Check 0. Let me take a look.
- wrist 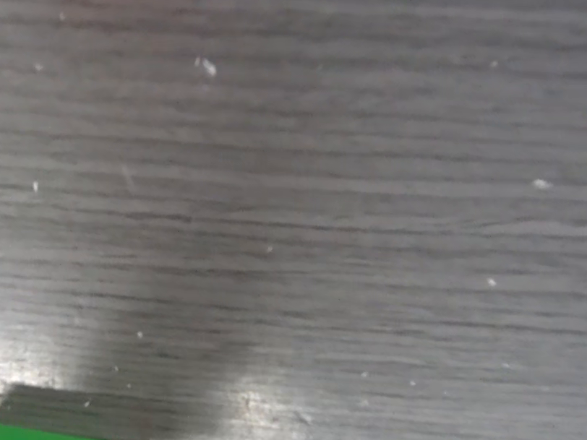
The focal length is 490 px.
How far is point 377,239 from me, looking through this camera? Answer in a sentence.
Point 377,239 has a depth from the camera of 111 millimeters.
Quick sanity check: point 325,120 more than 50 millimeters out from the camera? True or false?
true
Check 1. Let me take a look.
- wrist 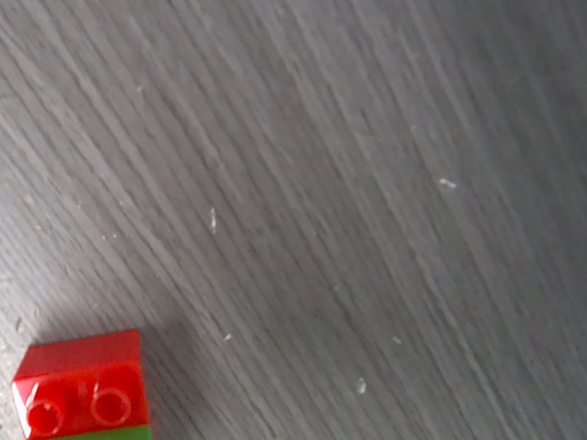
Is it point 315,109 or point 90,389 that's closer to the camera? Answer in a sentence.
Comparing point 315,109 and point 90,389, the smaller distance from the camera belongs to point 90,389.
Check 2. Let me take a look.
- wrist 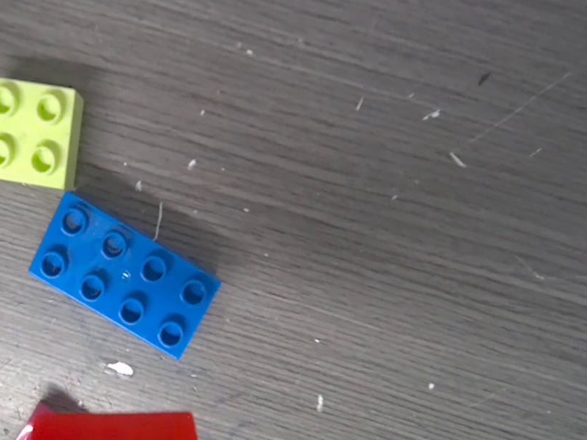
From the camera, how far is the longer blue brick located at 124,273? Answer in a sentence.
The scene depth at the longer blue brick located at 124,273 is 163 millimeters.
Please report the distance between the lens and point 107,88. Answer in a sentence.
The range from the camera to point 107,88 is 178 millimeters.
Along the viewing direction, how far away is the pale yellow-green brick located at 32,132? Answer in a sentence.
Relative to the camera, the pale yellow-green brick located at 32,132 sits at a depth of 153 millimeters.
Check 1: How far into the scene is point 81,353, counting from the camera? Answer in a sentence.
From where the picture was taken, point 81,353 is about 110 millimeters away.
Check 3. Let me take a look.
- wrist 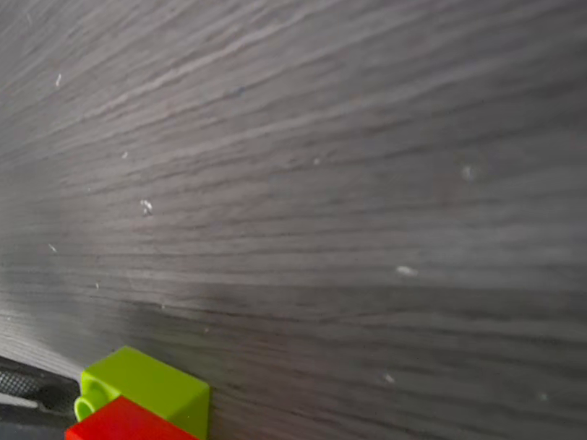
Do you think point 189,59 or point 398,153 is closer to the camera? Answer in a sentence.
Checking point 189,59 against point 398,153, the one with less depth is point 398,153.
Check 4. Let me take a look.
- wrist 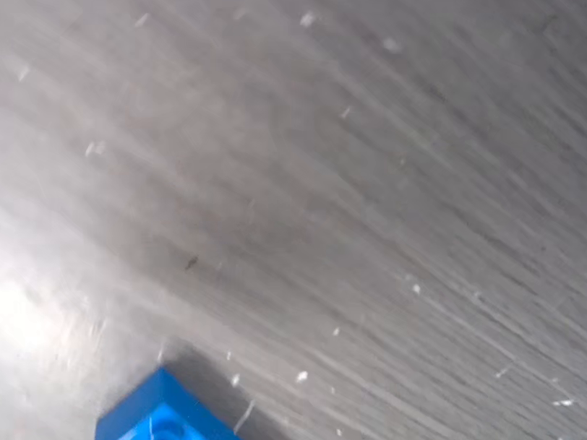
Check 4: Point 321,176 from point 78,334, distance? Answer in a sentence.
The Euclidean distance from point 321,176 to point 78,334 measures 84 millimeters.
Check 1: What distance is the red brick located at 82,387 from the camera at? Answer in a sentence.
Measured from the camera, the red brick located at 82,387 is 102 millimeters away.
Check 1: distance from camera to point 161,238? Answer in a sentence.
The distance from the camera to point 161,238 is 121 millimeters.
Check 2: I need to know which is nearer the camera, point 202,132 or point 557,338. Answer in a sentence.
Between point 202,132 and point 557,338, the one closer to the camera is point 202,132.
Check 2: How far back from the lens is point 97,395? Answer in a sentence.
In camera coordinates, point 97,395 has a depth of 182 millimeters.
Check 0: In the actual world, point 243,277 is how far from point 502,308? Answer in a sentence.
The direct distance between point 243,277 and point 502,308 works out to 55 millimeters.
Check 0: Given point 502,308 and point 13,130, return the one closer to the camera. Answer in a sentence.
Checking point 502,308 against point 13,130, the one with less depth is point 13,130.
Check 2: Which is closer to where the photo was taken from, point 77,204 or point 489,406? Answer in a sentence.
Of point 77,204 and point 489,406, the shallower in depth is point 77,204.
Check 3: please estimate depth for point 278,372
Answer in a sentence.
The image puts point 278,372 at a depth of 113 millimeters.
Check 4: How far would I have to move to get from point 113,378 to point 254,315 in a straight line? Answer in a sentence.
The Euclidean distance from point 113,378 to point 254,315 measures 49 millimeters.
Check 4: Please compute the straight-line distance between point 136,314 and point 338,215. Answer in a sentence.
The direct distance between point 136,314 and point 338,215 works out to 65 millimeters.
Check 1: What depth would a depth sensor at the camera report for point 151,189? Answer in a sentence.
In camera coordinates, point 151,189 has a depth of 118 millimeters.
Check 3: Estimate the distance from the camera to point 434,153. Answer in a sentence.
The distance between the lens and point 434,153 is 89 millimeters.
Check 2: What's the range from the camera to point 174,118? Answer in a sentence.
Point 174,118 is at a depth of 184 millimeters.
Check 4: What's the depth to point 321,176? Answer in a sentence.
The estimated depth of point 321,176 from the camera is 145 millimeters.
